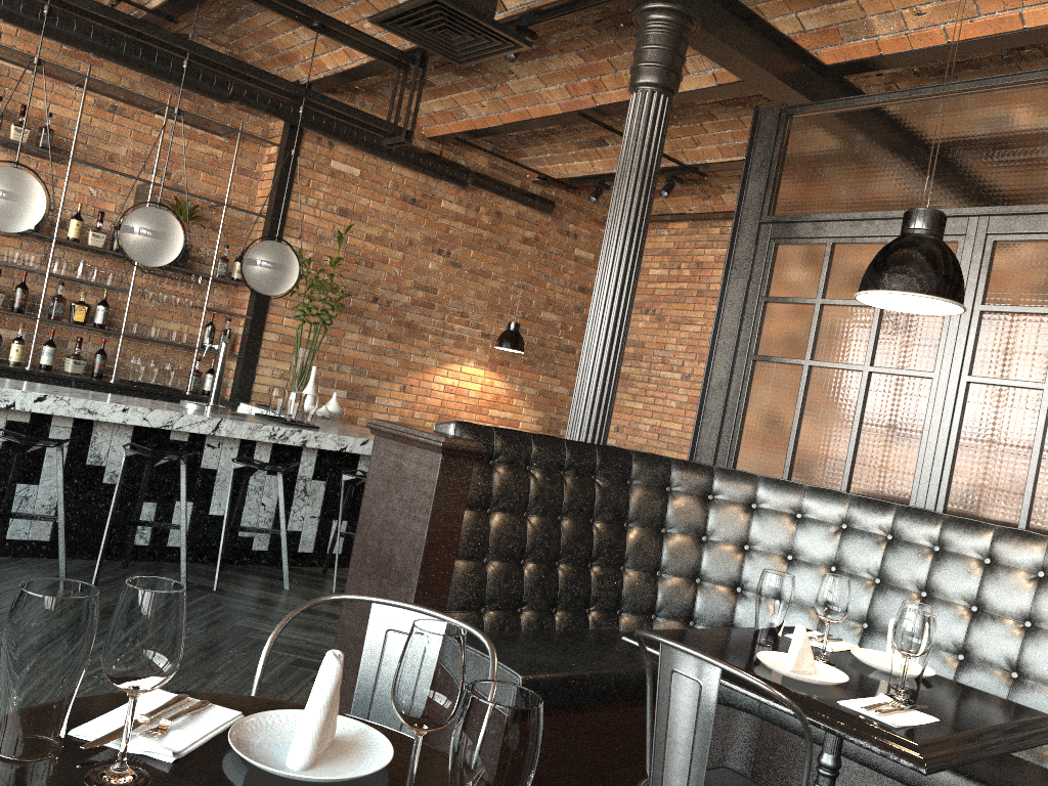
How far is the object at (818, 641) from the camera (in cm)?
280.2
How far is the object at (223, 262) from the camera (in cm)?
727.9
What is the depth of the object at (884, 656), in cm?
263.6
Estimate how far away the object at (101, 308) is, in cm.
675.3
